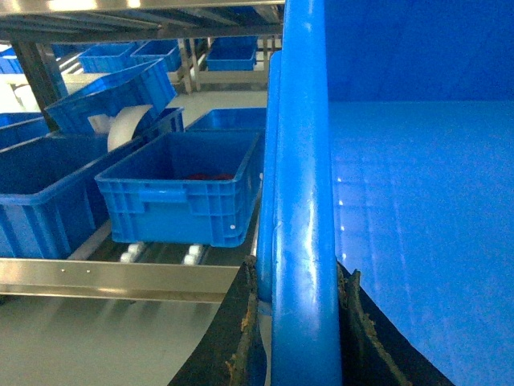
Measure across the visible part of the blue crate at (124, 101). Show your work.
Real span: about 42.5 cm
Edge pixels: (57, 123), (172, 86)
Span in the image = sqrt((172 - 57)^2 + (123 - 86)^2) = 121 px
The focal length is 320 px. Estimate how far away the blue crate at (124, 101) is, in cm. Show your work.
Depth = focal length * real span / span in the image = 320 * 42.5 / 121 = 112.4 cm
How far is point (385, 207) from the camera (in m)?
0.26
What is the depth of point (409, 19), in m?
0.25
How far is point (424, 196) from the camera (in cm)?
26.2
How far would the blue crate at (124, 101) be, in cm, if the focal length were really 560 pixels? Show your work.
Depth = focal length * real span / span in the image = 560 * 42.5 / 121 = 196.7 cm
